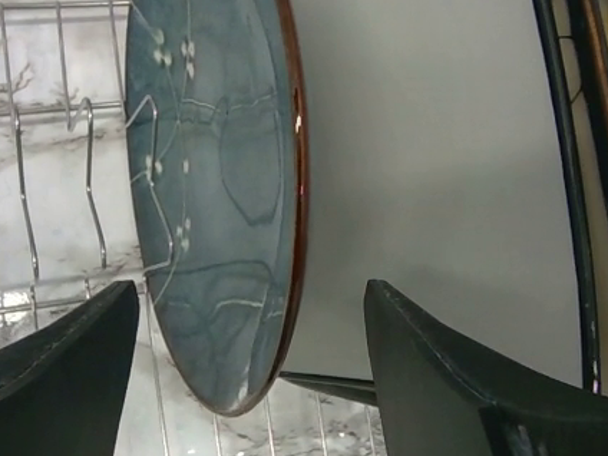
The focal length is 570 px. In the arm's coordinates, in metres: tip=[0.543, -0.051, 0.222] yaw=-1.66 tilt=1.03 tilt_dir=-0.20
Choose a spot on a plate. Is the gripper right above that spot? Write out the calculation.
Plate: pixel (215, 111)
Going straight down, the gripper lands at: (223, 298)
Gap right in the picture ≈ -0.004 m
Gap up in the picture ≈ 0.073 m
Picture right, in the arm's axes = (cos(yaw), sin(yaw)) = (cos(-1.66), sin(-1.66)) = (-0.089, -0.996)
Picture up, in the arm's axes = (-sin(yaw), cos(yaw)) = (0.996, -0.089)
Move = gap right * picture right + gap up * picture up = -0.004 * (-0.089, -0.996) + 0.073 * (0.996, -0.089) = (0.073, -0.003) m
New position = tip + move = (0.543, -0.051) + (0.073, -0.003) = (0.616, -0.054) m
Distance to move = sqrt(0.073^2 + (-0.003)^2) = 0.073 m
Lined up (within 0.02 m)? 0.073 >= 0.02, so no
